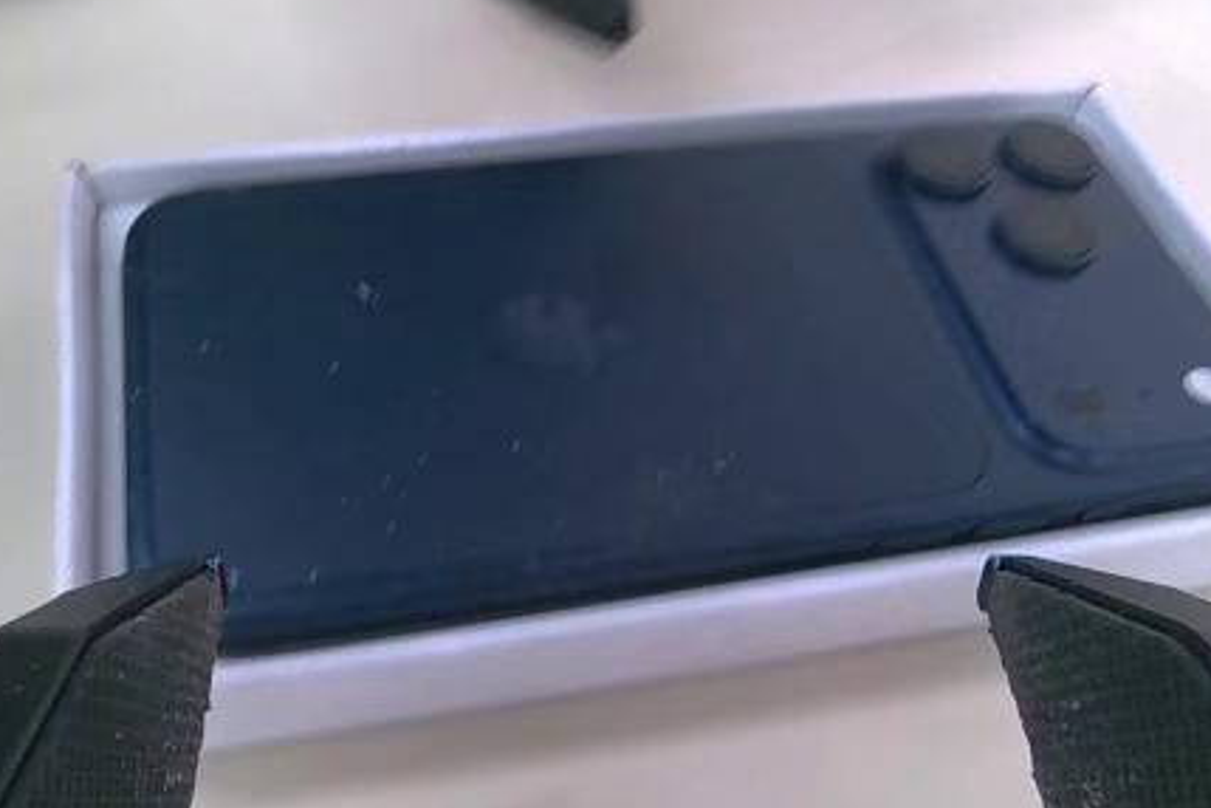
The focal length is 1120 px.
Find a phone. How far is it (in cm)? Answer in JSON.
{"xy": [989, 357], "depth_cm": 16.8}
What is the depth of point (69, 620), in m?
0.078
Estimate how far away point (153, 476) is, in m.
0.148
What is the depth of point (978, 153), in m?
0.190
